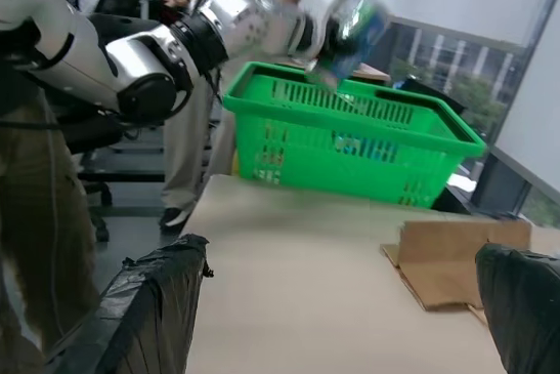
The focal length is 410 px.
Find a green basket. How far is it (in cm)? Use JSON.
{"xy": [373, 142], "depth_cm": 55.1}
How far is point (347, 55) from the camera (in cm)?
50.0
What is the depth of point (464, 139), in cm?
59.0
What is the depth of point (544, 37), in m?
1.01
